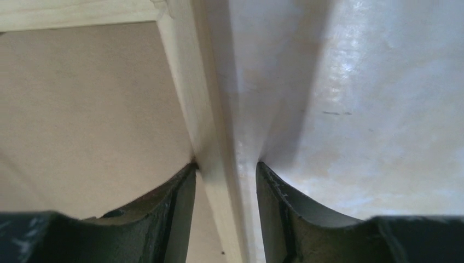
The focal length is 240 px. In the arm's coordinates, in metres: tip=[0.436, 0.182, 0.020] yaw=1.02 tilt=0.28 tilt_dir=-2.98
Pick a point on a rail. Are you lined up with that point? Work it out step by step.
Rail: at (186, 82)
Where the gripper would land: (225, 165)
Error right in the picture ≈ -0.017 m
Error up in the picture ≈ 0.058 m
Picture right, in the arm's axes = (cos(yaw), sin(yaw)) = (cos(1.02), sin(1.02)) = (0.523, 0.852)
Picture up, in the arm's axes = (-sin(yaw), cos(yaw)) = (-0.852, 0.523)
Move = error right * picture right + error up * picture up = -0.017 * (0.523, 0.852) + 0.058 * (-0.852, 0.523) = (-0.058, 0.016) m
Goal = tip + move = (0.436, 0.182) + (-0.058, 0.016) = (0.378, 0.198) m
Distance to move = sqrt((-0.058)^2 + 0.016^2) = 0.060 m
Lined up (within 0.02 m)? 0.060 >= 0.02, so no
